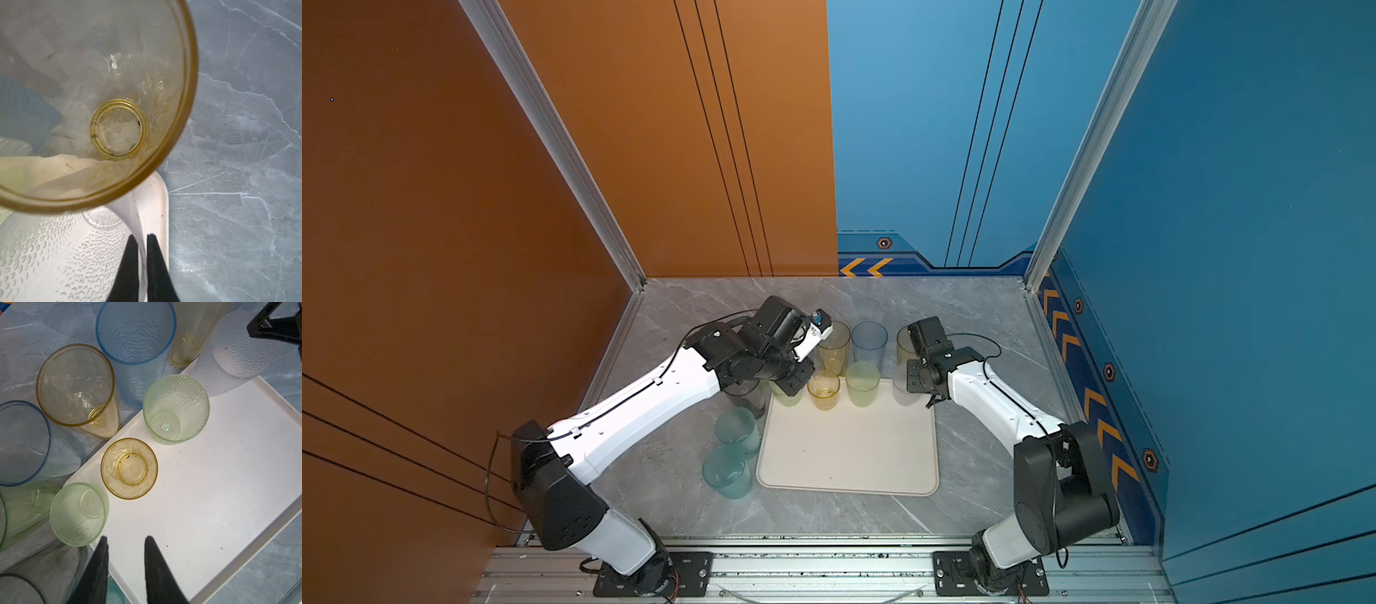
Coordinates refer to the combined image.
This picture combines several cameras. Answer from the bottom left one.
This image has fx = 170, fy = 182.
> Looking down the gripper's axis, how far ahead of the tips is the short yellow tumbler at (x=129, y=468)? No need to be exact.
The short yellow tumbler at (x=129, y=468): 18 cm.
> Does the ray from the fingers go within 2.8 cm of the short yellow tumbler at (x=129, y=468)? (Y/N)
N
